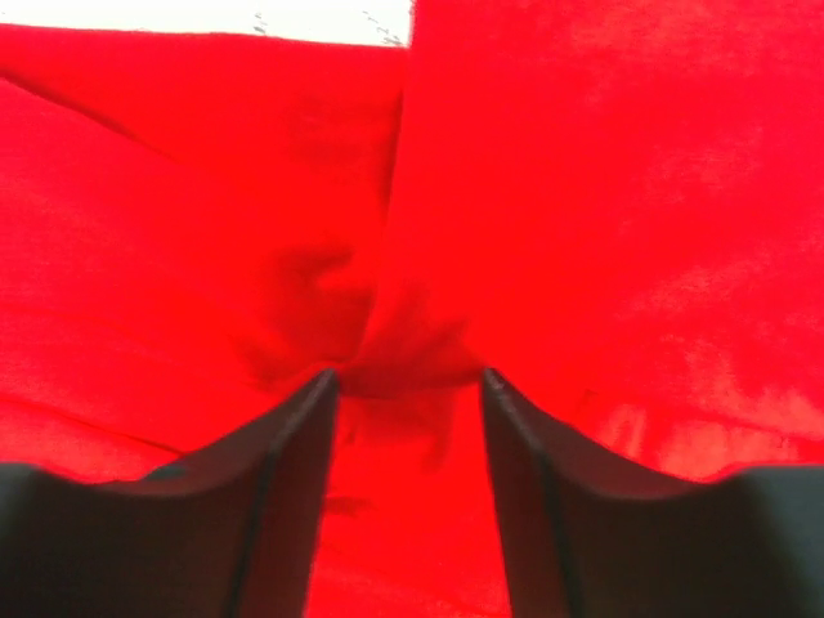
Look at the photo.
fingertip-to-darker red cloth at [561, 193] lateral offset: Right 47 mm
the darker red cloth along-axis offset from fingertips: 46 mm
